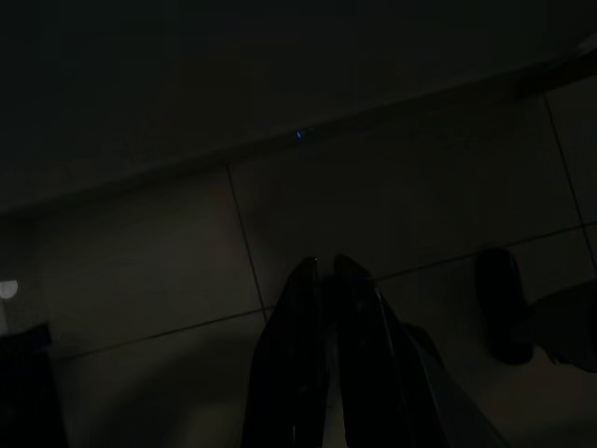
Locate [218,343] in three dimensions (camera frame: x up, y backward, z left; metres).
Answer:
(-0.210, -0.663, 0.144)

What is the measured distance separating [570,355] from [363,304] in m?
0.470

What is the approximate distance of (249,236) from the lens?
25.73 inches

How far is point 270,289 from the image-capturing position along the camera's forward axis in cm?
65.4

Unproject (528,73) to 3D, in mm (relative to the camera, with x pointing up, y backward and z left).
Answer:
(245, -596, -370)

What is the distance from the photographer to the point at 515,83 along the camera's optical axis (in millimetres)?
623

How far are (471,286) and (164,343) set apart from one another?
54.9 centimetres

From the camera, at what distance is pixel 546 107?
63.3cm

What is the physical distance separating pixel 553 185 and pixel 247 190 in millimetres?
526

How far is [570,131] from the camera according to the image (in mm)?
634

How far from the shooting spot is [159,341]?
67.0cm

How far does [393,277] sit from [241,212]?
0.284 m

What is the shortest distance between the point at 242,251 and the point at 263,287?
0.073m

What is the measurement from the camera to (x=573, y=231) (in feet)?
2.071

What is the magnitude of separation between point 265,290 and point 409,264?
0.826 feet

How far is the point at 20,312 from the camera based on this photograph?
62.0 centimetres

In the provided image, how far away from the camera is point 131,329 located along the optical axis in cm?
67.5

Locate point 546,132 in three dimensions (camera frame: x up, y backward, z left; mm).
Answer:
(159, -631, -422)
